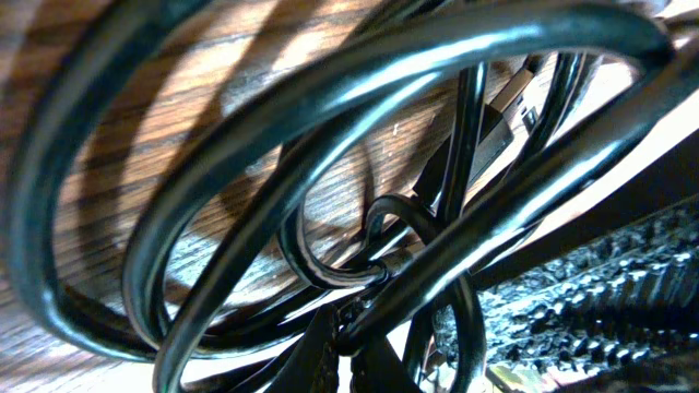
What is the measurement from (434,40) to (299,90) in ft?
0.062

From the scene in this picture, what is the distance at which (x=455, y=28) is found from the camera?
1.83 inches

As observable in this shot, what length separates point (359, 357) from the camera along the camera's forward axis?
6.7 cm

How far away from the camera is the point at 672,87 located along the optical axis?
54mm

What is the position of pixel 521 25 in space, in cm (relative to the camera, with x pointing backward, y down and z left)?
(-4.8, -2.3, -2.3)

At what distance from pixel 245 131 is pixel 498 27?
3.7cm

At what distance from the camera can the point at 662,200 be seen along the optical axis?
6.4cm

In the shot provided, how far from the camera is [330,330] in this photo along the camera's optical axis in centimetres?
7.6

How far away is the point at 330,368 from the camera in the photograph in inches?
2.51

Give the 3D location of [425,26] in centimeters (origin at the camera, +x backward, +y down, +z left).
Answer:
(-4.6, -2.2, -1.0)

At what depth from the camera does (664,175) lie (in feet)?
0.217

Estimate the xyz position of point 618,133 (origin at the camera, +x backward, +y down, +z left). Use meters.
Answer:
(-0.054, -0.010, -0.042)

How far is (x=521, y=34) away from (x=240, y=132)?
4.1cm

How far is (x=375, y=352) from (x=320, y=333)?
0.043 ft

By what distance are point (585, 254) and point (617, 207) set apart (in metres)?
0.011

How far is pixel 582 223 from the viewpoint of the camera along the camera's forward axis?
7.0 cm

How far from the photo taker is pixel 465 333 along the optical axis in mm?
75
